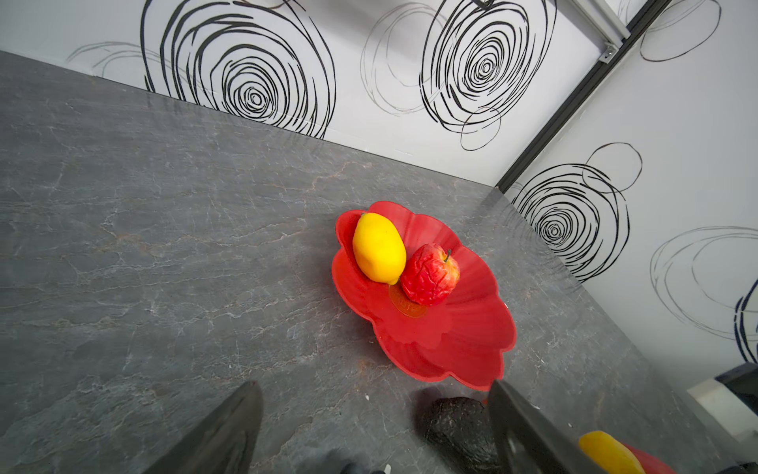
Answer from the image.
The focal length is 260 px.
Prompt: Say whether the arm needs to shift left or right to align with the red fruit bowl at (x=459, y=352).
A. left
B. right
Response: B.

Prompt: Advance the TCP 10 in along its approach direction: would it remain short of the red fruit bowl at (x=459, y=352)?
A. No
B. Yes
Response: A.

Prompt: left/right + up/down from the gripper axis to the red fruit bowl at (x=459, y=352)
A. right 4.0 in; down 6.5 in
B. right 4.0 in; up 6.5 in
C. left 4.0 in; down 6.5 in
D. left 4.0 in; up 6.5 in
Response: A.

